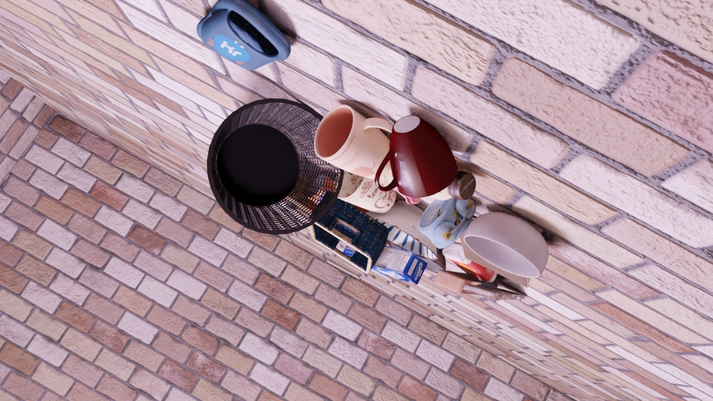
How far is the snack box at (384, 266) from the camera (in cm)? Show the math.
Opposite edges: (344, 248), (424, 271)
Actual size across the view ≈ 18.4 cm
Size in pixels = √((424 − 344)² + (271 − 248)²) = 83 px
Focal length ≈ 590 px
Distance = focal length × actual size ÷ size in pixels = 590 × 18.4 ÷ 83 = 130.8 cm
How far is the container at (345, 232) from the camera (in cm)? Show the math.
Opposite edges: (322, 216), (380, 254)
Actual size across the view ≈ 14.0 cm
Size in pixels = √((380 − 322)² + (254 − 216)²) = 69 px
Distance = focal length × actual size ÷ size in pixels = 590 × 14.0 ÷ 69 = 119.7 cm
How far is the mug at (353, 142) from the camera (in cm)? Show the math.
Opposite edges: (317, 127), (386, 153)
Actual size across the view ≈ 10.8 cm
Size in pixels = √((386 − 317)² + (153 − 127)²) = 74 px
Distance = focal length × actual size ÷ size in pixels = 590 × 10.8 ÷ 74 = 86.1 cm
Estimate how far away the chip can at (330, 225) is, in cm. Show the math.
Opposite edges: (330, 248), (390, 191)
Actual size across the view ≈ 18.4 cm
Size in pixels = √((390 − 330)² + (248 − 191)²) = 83 px
Distance = focal length × actual size ÷ size in pixels = 590 × 18.4 ÷ 83 = 130.8 cm
